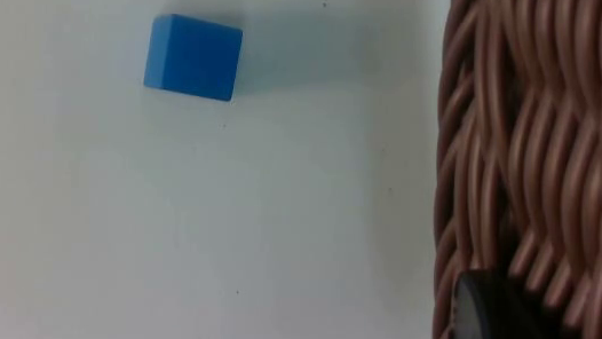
### What's the actual width across the small blue block located at 192,57? A rough figure will do.
Around 4 centimeters, I'd say.

